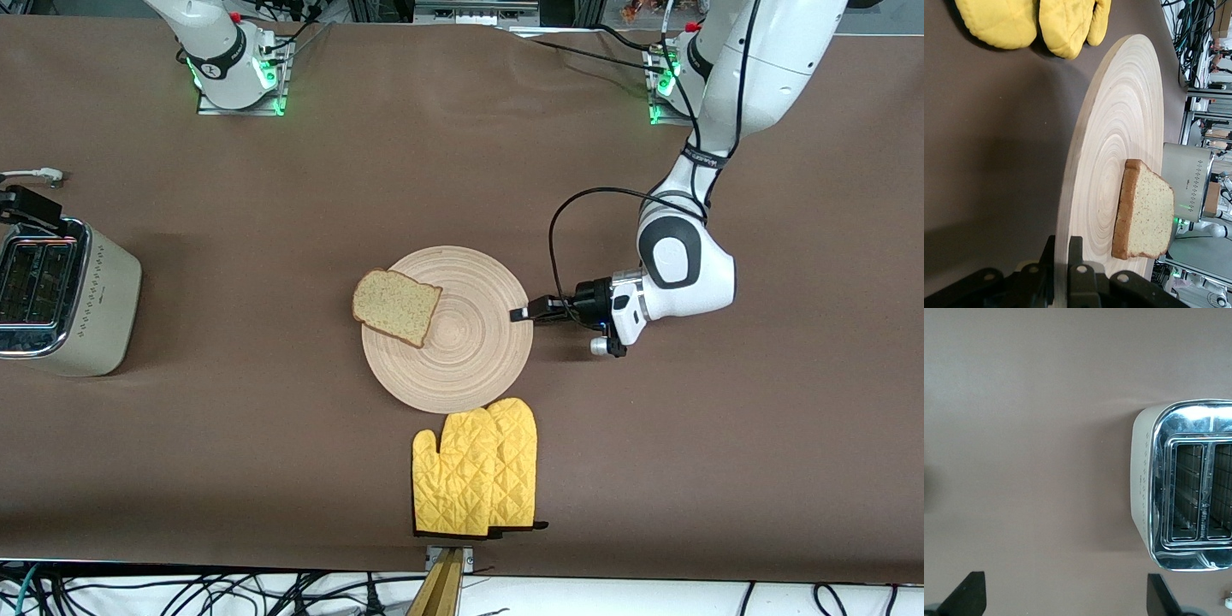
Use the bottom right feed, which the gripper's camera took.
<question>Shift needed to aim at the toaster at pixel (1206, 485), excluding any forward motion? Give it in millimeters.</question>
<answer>178 mm right, then 26 mm up</answer>
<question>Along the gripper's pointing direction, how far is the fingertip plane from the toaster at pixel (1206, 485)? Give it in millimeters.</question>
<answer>217 mm</answer>
